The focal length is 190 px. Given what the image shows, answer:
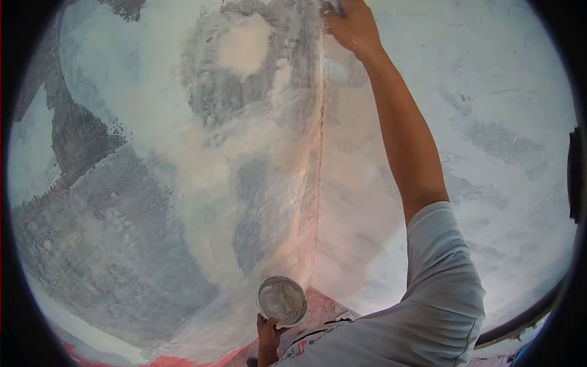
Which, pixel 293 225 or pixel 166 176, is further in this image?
pixel 293 225

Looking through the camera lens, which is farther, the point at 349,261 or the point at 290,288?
the point at 349,261

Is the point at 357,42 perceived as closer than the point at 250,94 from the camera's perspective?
Yes

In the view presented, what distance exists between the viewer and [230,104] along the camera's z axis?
0.881ft

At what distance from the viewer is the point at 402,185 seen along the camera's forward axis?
282 millimetres

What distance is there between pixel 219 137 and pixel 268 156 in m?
0.135

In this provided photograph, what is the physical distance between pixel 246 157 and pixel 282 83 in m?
0.163

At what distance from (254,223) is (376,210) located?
37.3 cm

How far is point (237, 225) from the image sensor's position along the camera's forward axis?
0.396 metres

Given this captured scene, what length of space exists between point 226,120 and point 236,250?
0.314 meters

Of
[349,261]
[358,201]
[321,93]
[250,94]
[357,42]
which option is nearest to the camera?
[357,42]

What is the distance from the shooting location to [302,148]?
50.2cm

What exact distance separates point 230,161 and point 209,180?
2.00 inches

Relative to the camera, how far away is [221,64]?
8.68 inches

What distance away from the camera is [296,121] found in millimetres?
435

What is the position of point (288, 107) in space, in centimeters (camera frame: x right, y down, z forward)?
(-1.5, -14.7, 38.9)

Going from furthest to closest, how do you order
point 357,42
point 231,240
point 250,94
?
point 231,240 > point 250,94 > point 357,42

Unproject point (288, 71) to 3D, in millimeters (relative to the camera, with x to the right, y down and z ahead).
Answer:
(-15, -211, 340)

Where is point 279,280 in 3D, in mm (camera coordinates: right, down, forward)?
(-58, 366, 582)

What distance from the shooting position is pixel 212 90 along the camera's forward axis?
23.0 centimetres

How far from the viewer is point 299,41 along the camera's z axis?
324 millimetres

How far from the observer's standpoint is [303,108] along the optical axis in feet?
1.430

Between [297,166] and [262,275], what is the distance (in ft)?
1.338
